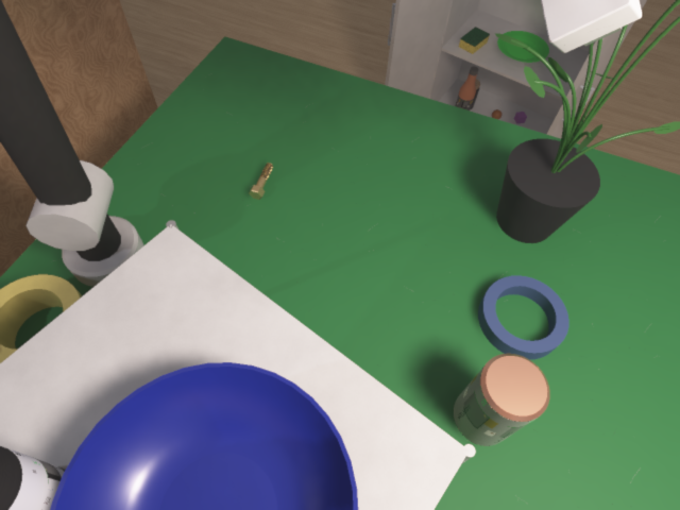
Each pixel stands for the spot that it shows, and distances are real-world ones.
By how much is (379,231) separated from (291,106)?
0.292 metres

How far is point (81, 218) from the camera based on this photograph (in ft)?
1.739

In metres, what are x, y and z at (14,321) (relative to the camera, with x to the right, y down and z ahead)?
(-0.397, 0.081, 0.594)

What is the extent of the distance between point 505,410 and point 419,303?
21.4 centimetres

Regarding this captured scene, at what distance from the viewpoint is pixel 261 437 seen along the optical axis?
0.347 meters

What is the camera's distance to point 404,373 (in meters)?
0.592

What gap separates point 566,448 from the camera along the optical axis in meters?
0.551

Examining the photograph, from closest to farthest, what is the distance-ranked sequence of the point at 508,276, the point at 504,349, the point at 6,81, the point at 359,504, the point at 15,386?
the point at 359,504, the point at 15,386, the point at 6,81, the point at 504,349, the point at 508,276

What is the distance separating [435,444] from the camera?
356 millimetres

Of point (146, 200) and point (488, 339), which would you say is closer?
point (488, 339)

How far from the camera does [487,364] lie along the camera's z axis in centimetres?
47.6

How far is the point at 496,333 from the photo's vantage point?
59.8 centimetres

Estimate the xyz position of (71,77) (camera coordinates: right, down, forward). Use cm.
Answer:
(-51.8, -34.4, 94.2)

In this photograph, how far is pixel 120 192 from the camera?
0.724 metres

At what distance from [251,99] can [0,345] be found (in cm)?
52.6

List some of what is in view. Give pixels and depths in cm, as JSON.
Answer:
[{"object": "can", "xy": [502, 400], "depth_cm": 45.5}, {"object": "bolt", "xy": [258, 187], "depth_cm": 71.4}]

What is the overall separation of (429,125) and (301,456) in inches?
24.74
